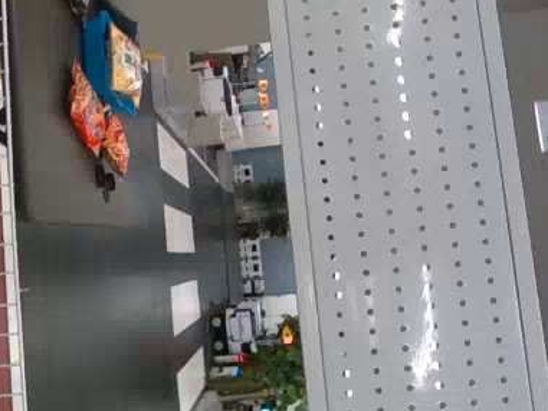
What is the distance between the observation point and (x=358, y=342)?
1.547ft

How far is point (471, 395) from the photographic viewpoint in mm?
470

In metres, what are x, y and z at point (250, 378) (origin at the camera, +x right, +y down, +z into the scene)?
(-0.327, 2.357, 7.707)

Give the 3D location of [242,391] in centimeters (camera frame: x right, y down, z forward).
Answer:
(-43.6, 249.3, 757.2)

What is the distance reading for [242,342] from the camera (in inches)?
317.92

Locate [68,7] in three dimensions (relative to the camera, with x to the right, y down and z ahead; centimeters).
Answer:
(-55.8, -53.9, 148.3)

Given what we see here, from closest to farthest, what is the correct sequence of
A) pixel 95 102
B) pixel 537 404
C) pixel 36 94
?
pixel 537 404 → pixel 36 94 → pixel 95 102

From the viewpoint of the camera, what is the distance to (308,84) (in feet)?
1.62

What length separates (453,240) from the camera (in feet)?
1.58

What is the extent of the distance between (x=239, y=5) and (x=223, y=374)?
254.84 inches

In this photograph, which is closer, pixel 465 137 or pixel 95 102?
pixel 465 137

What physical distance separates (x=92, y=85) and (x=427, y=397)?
1350 millimetres

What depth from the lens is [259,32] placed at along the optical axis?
7.471 feet

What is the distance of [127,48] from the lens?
163.9cm

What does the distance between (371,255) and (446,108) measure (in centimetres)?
13.9

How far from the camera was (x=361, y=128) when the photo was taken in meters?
0.49

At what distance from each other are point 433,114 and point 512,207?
3.93 inches

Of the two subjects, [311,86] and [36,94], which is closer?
[311,86]

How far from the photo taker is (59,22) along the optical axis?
1.41 meters

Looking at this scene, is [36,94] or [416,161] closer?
[416,161]

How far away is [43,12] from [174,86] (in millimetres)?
4974

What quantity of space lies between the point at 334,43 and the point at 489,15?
0.435 ft

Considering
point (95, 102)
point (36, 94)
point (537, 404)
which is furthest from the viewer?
point (95, 102)
